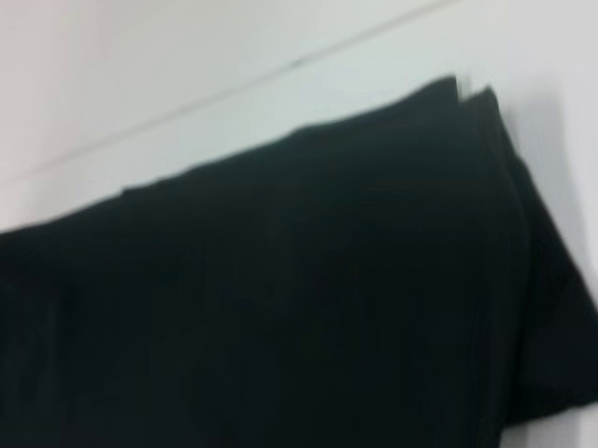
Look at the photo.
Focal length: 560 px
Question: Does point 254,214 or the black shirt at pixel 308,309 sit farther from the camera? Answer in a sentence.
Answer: Point 254,214 is the more distant one.

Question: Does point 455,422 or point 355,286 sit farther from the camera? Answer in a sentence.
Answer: Point 355,286 is the more distant one.

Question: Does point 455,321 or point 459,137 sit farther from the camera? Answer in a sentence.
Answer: Point 459,137 is the more distant one.

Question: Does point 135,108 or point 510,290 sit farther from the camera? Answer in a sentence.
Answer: Point 135,108 is the more distant one.

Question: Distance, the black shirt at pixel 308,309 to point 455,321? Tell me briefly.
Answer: 83 mm

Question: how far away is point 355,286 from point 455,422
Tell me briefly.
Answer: 84 mm or so.

